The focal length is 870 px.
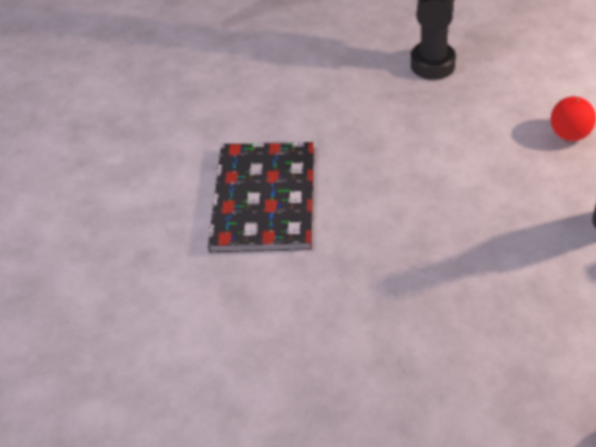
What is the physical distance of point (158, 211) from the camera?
144.0 centimetres

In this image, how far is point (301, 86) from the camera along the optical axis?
162.9 centimetres

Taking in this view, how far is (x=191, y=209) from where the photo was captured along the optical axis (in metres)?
1.437

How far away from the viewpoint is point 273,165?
4.817ft

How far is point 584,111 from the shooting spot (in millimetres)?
1427

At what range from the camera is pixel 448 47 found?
1623 mm

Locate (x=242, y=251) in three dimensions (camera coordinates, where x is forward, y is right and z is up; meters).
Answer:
(1.367, -0.084, -0.044)

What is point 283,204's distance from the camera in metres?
1.406

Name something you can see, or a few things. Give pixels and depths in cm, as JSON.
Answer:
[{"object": "book", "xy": [262, 198], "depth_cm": 141.9}]

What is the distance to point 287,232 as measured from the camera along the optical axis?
136.5 cm
